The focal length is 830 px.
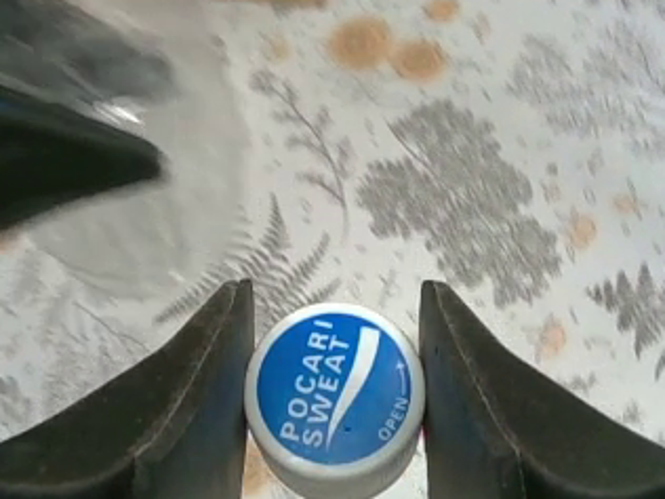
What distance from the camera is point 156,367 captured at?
0.103 m

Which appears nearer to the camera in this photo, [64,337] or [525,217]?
[525,217]

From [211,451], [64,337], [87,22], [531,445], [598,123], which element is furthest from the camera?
[64,337]

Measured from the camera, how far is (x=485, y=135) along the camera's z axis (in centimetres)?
45.9

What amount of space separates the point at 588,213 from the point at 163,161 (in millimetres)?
273

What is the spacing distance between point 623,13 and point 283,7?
21.0 centimetres

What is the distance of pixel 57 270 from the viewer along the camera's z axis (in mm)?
496

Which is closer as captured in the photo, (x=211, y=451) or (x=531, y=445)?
(x=531, y=445)

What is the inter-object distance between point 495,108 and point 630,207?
93 mm

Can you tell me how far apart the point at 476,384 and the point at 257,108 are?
42.4 centimetres

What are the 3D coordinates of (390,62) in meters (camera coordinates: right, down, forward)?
(0.035, -0.113, 0.491)

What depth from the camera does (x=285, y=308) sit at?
1.487 ft

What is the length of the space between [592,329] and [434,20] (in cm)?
20.9

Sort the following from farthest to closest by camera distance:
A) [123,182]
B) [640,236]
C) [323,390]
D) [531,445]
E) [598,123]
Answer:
1. [598,123]
2. [640,236]
3. [123,182]
4. [323,390]
5. [531,445]

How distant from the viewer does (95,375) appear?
0.467m

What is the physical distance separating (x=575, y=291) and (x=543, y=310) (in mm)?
19

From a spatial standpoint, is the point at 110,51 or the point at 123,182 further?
the point at 123,182

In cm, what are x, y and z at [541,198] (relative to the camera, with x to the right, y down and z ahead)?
(11.2, -2.7, 43.9)

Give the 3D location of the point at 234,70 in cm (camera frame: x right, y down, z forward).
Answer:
(-6.2, -11.3, 51.6)

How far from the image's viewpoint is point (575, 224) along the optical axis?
429mm

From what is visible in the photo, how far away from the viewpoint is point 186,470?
8.7 centimetres

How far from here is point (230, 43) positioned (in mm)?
525

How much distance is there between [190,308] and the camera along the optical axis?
0.467 metres
